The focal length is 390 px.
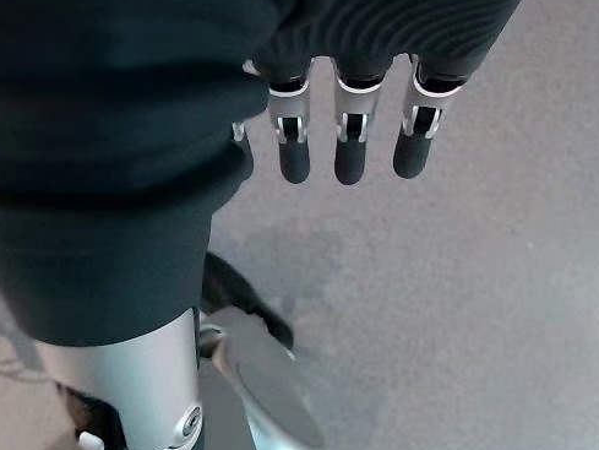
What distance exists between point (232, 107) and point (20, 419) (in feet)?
2.120

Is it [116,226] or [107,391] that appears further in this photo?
[107,391]

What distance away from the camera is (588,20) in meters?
0.567

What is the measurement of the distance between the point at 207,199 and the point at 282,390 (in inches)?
10.66

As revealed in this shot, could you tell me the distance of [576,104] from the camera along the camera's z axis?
0.549 m

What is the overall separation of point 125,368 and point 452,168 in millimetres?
523

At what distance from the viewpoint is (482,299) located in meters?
0.508

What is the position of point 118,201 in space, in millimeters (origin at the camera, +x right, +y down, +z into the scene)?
(-28, -4, 62)

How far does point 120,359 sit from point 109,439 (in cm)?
3.0

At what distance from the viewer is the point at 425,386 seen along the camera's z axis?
490 millimetres

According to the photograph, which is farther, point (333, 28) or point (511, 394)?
point (511, 394)

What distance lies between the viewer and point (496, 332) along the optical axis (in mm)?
502

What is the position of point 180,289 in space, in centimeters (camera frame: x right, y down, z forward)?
(-2.5, 1.4, 8.0)

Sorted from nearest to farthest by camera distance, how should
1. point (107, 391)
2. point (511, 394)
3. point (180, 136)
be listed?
point (180, 136)
point (107, 391)
point (511, 394)

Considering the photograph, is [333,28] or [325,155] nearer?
[333,28]

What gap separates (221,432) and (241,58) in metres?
0.182

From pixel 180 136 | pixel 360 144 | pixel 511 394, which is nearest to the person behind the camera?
pixel 180 136

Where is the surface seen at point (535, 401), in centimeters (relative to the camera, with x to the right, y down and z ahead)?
(31.5, 23.5, 49.0)

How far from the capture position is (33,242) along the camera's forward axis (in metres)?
0.062

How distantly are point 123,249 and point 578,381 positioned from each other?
625 mm

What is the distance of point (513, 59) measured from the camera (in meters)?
0.556

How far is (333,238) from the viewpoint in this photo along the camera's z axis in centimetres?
51.7

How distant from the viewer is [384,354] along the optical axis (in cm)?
49.5
